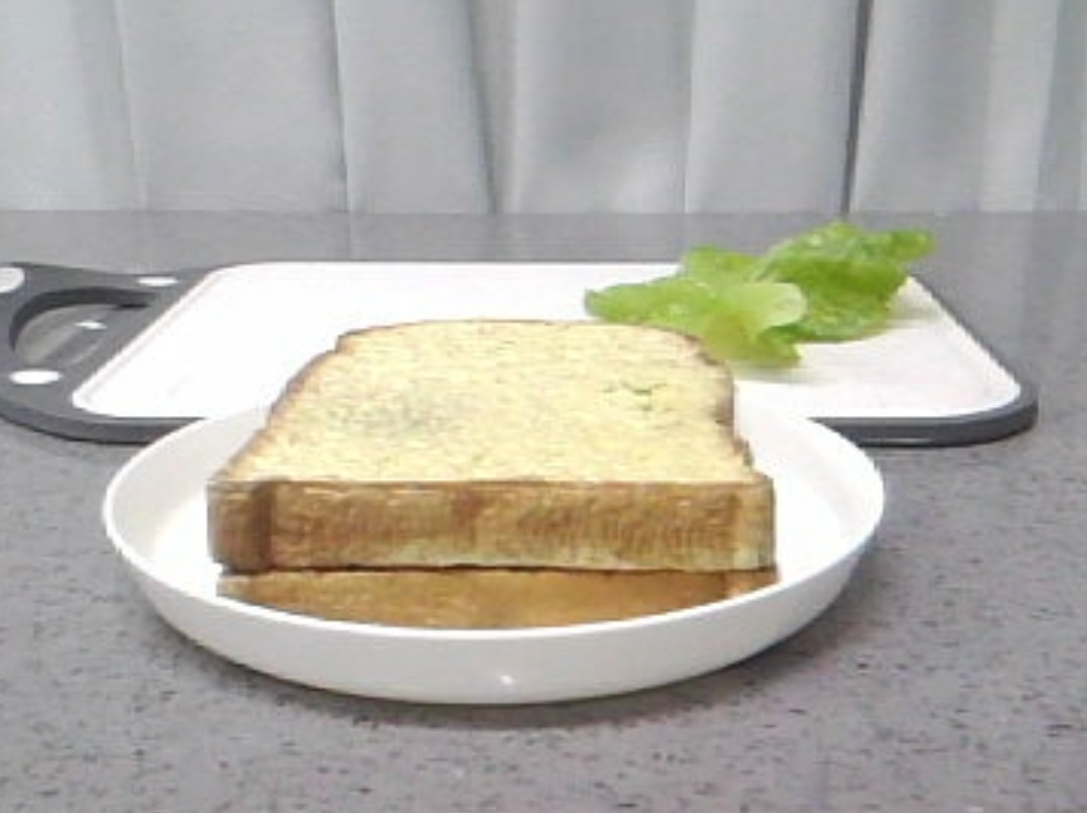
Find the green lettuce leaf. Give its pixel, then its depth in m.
(832, 278), 0.547 m
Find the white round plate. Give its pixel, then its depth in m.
(156, 485), 0.377 m
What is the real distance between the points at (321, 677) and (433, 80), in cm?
60.4
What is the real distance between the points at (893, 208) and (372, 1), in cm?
30.5
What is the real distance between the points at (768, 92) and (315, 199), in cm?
25.8
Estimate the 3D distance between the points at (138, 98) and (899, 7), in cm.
41.5
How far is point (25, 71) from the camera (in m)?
0.84
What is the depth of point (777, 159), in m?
0.83
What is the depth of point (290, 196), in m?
0.84
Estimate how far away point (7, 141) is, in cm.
84.9
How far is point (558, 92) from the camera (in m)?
0.82
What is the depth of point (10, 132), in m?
0.85
